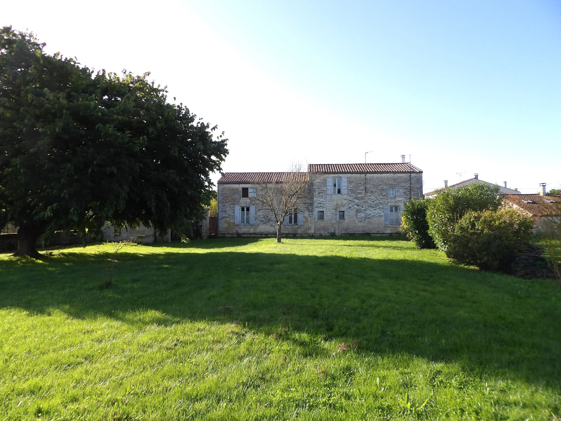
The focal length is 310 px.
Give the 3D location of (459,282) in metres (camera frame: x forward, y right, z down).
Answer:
(7.88, 4.50, 1.80)

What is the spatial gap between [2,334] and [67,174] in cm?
681

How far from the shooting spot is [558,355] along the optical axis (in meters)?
3.67

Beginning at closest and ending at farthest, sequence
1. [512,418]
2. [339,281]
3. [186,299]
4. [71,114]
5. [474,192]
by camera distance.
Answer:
[512,418] < [186,299] < [339,281] < [71,114] < [474,192]

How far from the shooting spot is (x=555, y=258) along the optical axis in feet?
14.8

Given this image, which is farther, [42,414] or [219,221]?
[219,221]

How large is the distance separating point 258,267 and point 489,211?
7877 millimetres

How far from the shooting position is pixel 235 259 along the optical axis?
12.2 metres

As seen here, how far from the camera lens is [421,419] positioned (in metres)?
2.58

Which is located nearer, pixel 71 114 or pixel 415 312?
pixel 415 312

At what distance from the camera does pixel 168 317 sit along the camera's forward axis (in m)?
5.16

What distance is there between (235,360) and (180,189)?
31.4ft

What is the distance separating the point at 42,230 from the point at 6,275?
4.53 metres

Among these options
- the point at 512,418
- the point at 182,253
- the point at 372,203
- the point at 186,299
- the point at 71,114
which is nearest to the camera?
the point at 512,418

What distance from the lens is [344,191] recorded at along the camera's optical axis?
30.9 meters

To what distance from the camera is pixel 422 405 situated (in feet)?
8.98

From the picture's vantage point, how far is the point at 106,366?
3.42 meters

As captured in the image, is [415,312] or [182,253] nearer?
[415,312]

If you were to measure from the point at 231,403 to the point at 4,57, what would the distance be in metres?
13.3

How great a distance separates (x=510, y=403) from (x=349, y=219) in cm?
2839

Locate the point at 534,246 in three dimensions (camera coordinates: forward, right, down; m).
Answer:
(10.23, 8.25, 1.16)

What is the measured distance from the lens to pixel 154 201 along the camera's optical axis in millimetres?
11047

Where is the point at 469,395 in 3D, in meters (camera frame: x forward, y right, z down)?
(2.90, 1.74, 1.70)
